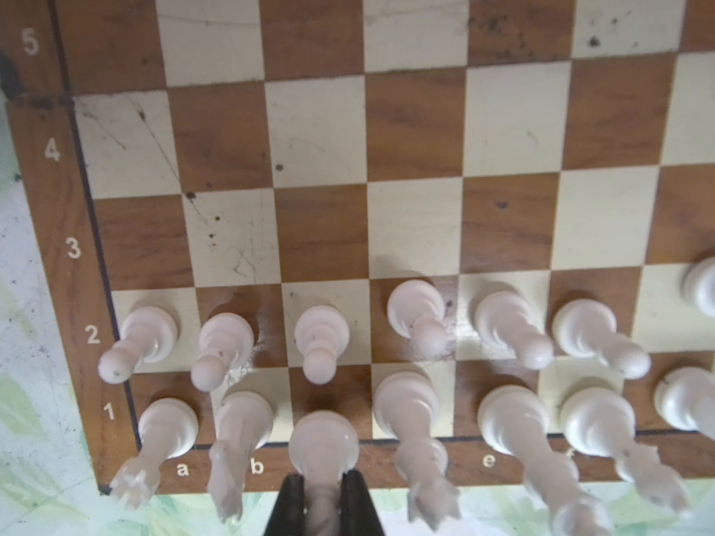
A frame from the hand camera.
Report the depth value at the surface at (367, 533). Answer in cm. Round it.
7 centimetres.
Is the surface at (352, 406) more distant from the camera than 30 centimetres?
No.
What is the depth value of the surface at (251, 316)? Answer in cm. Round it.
11 centimetres.
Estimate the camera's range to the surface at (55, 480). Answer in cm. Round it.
14 centimetres.
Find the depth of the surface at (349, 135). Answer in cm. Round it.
10 centimetres.
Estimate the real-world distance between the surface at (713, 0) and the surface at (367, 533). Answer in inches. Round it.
5 inches.
